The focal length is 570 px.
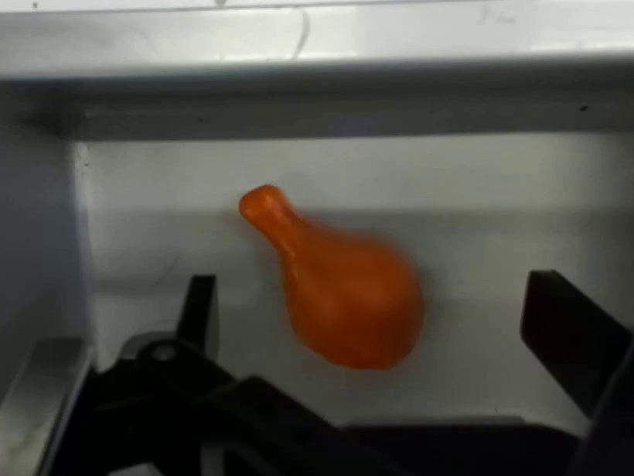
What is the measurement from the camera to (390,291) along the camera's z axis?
17.6cm

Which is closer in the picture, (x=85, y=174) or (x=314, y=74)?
(x=314, y=74)

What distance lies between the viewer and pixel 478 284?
0.203 m

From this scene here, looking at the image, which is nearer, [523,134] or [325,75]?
[325,75]

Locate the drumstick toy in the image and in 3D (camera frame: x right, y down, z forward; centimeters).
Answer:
[351, 294], at (1.0, 1.7, 17.3)

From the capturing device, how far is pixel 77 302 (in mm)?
205

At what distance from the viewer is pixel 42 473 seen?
78 mm

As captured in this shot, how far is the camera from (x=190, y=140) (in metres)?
0.197

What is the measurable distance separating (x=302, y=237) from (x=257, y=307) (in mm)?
47

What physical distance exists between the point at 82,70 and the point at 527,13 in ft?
0.334

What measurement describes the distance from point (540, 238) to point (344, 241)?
7.2 cm

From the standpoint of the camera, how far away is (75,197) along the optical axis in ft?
0.658

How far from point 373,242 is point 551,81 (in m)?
0.069

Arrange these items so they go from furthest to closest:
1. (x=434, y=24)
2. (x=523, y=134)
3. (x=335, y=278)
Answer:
(x=523, y=134) → (x=335, y=278) → (x=434, y=24)

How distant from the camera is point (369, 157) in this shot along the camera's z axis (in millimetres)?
197

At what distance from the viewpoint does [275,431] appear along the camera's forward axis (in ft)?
0.278

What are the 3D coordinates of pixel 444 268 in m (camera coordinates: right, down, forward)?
(0.044, 0.011, 0.203)

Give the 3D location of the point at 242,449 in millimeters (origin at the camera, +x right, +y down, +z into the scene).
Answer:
(-12, 33, 88)
